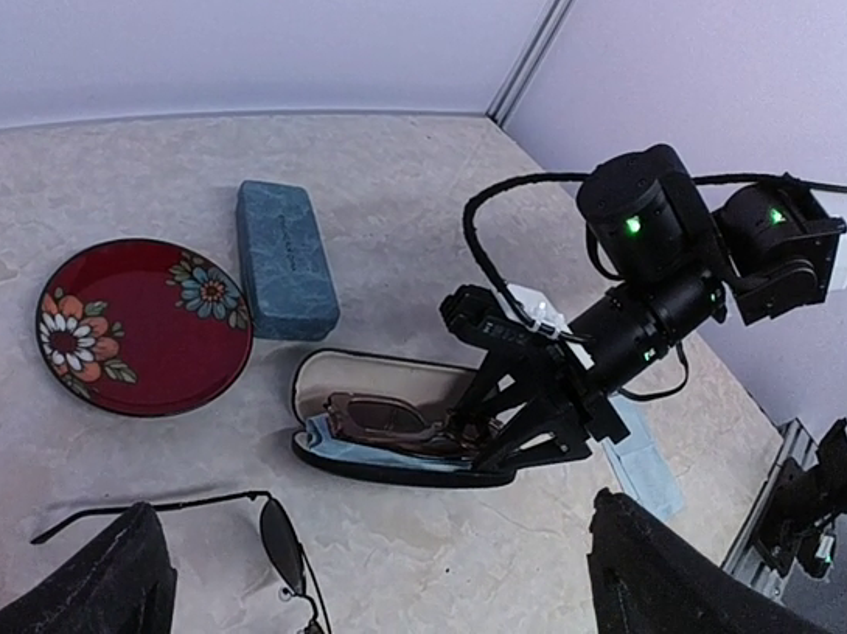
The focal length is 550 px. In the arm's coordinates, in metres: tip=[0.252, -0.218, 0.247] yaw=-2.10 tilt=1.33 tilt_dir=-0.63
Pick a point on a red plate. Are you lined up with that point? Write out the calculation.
Red plate: at (142, 319)
Where the gripper would land if it went straight down: below the picture
Gap right in the picture ≈ -0.093 m
Gap up in the picture ≈ 0.222 m
Picture right, in the arm's axes = (cos(yaw), sin(yaw)) = (cos(-2.10), sin(-2.10)) = (-0.505, -0.863)
Picture up, in the arm's axes = (-sin(yaw), cos(yaw)) = (0.863, -0.505)
Move = gap right × picture right + gap up × picture up = -0.093 × (-0.505, -0.863) + 0.222 × (0.863, -0.505) = (0.239, -0.032) m
New position = tip + move = (0.252, -0.218) + (0.239, -0.032) = (0.491, -0.250) m
Length of the move = √(0.239² + (-0.032)²) = 0.241 m
Lined up (within 0.02 m)? 0.241 ≥ 0.02, so no
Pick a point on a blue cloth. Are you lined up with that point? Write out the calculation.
Blue cloth: at (325, 446)
Where the gripper would land if it went straight down: below the picture
Gap right in the picture ≈ 0.045 m
Gap up in the picture ≈ 0.135 m
Picture right, in the arm's axes = (cos(yaw), sin(yaw)) = (cos(-2.10), sin(-2.10)) = (-0.505, -0.863)
Picture up, in the arm's axes = (-sin(yaw), cos(yaw)) = (0.863, -0.505)
Move = gap right × picture right + gap up × picture up = 0.045 × (-0.505, -0.863) + 0.135 × (0.863, -0.505) = (0.094, -0.107) m
New position = tip + move = (0.252, -0.218) + (0.094, -0.107) = (0.346, -0.325) m
Length of the move = √(0.094² + (-0.107)²) = 0.142 m
Lined up (within 0.02 m)? 0.142 ≥ 0.02, so no
